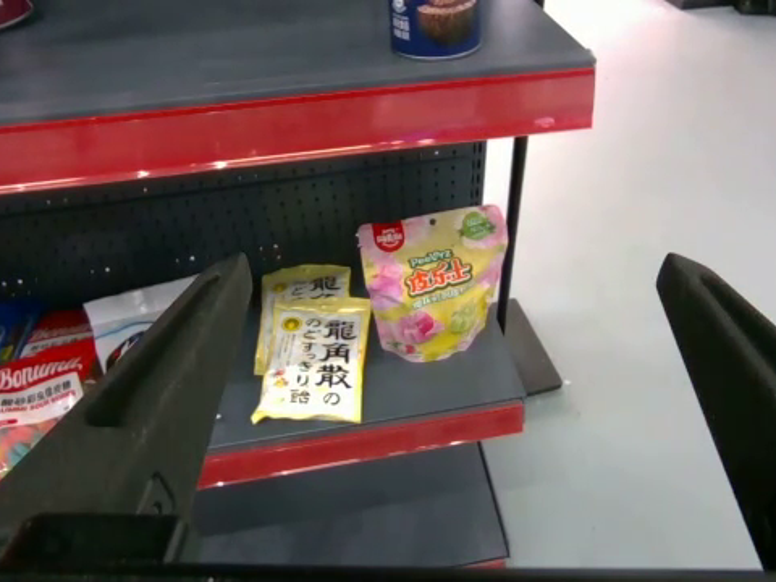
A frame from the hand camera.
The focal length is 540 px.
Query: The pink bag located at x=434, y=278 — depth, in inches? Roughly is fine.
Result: About 26 in from the camera.
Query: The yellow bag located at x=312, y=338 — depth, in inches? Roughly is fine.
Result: About 29 in from the camera.
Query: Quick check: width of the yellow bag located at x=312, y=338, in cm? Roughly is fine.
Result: Around 12 cm, I'd say.
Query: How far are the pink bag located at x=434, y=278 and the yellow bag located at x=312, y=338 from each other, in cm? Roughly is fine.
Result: The distance is about 19 cm.
